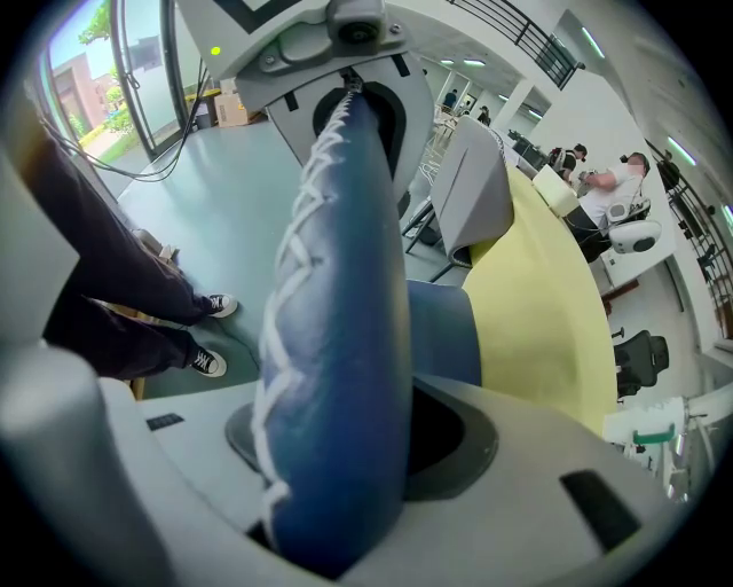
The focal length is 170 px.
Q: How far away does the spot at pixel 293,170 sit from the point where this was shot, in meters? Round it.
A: Its depth is about 1.33 m.
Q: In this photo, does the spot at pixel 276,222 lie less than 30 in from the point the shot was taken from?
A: no
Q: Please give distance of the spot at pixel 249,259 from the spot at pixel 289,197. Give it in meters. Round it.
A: That's roughly 0.60 m.
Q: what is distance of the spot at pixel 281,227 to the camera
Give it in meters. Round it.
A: That's 1.02 m.
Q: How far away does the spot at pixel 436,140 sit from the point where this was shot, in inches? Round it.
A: That's 95 in.
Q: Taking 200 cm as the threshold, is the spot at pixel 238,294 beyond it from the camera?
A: no
